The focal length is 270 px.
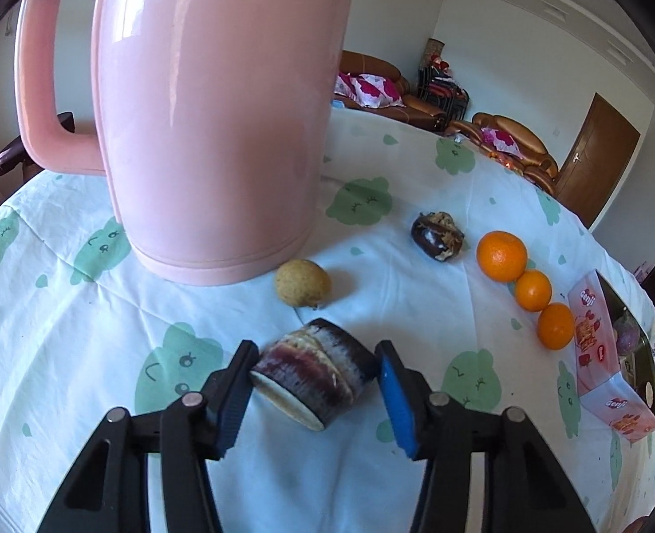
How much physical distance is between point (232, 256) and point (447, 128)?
352.0cm

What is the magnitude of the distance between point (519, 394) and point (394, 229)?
0.505 ft

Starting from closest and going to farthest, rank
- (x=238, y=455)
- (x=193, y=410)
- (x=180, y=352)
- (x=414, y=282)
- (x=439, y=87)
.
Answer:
(x=193, y=410), (x=238, y=455), (x=180, y=352), (x=414, y=282), (x=439, y=87)

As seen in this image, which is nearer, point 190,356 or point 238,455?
point 238,455

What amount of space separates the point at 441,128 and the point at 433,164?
334.6 centimetres

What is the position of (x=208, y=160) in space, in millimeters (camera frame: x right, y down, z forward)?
(-49, -45, 99)

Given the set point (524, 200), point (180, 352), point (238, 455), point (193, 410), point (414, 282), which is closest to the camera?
point (193, 410)

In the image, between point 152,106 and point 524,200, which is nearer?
point 152,106

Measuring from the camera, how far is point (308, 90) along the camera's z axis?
0.105m

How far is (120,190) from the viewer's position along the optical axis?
0.349 feet

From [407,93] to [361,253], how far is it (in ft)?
11.992

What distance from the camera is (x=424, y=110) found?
270.7cm

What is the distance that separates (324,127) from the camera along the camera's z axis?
0.457 ft

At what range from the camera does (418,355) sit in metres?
0.138

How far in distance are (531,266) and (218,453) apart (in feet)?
0.976

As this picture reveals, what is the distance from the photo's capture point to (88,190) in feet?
0.507

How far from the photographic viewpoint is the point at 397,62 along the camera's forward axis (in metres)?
2.830

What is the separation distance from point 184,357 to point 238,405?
0.159 ft

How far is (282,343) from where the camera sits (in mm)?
97

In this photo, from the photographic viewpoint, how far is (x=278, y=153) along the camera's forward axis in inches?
4.53

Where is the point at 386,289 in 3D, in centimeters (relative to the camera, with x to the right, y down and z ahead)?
(3.6, 1.4, 16.4)

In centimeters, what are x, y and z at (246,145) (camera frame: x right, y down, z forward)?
(-3.4, -5.1, 10.3)

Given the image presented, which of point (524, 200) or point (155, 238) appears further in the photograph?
point (524, 200)
